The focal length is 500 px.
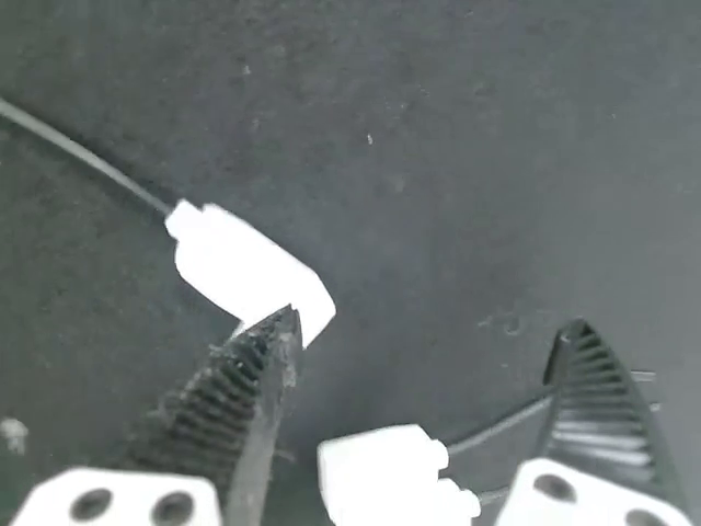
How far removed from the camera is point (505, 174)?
196 millimetres

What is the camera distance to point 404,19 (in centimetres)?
16.2

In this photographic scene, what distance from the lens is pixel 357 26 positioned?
158 mm

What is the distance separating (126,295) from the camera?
6.43 inches

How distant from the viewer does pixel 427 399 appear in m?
0.22

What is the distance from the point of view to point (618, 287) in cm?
23.8

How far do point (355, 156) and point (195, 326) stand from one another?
8.2 centimetres

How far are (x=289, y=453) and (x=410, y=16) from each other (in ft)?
0.56

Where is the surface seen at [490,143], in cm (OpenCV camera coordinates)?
(5.5, -4.2, 18.8)

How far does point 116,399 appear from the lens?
174 mm

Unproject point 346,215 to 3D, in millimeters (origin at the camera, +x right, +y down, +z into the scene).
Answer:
(1, -15, 180)

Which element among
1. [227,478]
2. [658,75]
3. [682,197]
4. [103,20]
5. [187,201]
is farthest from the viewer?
[682,197]

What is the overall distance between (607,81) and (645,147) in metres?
0.04

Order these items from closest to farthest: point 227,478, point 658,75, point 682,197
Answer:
1. point 227,478
2. point 658,75
3. point 682,197

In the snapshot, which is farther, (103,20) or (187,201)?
(187,201)

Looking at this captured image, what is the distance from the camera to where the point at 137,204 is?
15.5 centimetres

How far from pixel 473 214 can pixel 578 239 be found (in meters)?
0.06

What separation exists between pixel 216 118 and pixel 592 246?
0.558 ft

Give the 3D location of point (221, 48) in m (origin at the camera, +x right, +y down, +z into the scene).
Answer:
(-0.036, -0.061, 0.148)

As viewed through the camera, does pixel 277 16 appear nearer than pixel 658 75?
Yes

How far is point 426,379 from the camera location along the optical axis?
0.22 m

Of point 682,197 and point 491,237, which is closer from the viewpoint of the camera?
point 491,237

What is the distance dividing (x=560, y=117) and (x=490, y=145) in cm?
3.2
